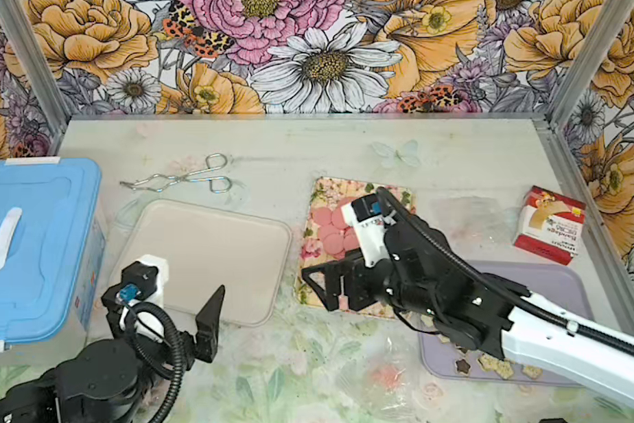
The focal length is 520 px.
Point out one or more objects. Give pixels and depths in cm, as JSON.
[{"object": "bag of mixed snacks", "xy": [381, 384], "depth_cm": 81.0}, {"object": "blue lidded storage box", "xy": [11, 270], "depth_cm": 78.8}, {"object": "red white small box", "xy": [551, 224], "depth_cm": 100.2}, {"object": "metal scissors", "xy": [214, 163], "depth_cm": 115.6}]
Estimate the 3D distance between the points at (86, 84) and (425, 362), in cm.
93.3
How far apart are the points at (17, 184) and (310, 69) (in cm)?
64.3
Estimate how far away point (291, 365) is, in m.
0.869
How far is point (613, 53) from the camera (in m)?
1.074
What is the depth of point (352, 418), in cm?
82.0
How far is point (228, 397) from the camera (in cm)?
83.4
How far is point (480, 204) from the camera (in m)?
1.077
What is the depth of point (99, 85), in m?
1.212
